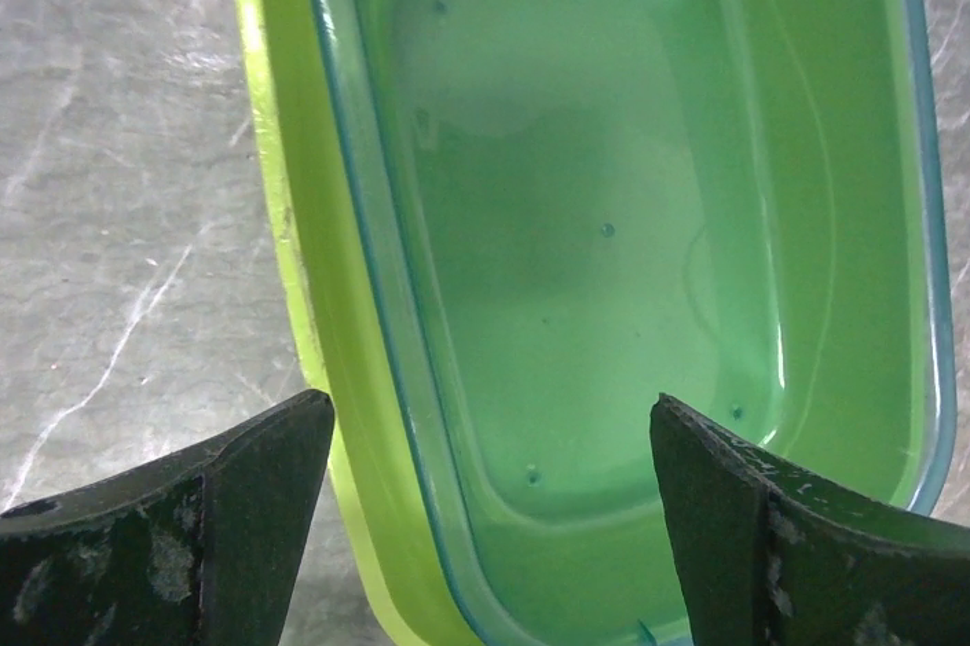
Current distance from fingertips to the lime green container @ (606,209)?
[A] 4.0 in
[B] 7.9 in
B
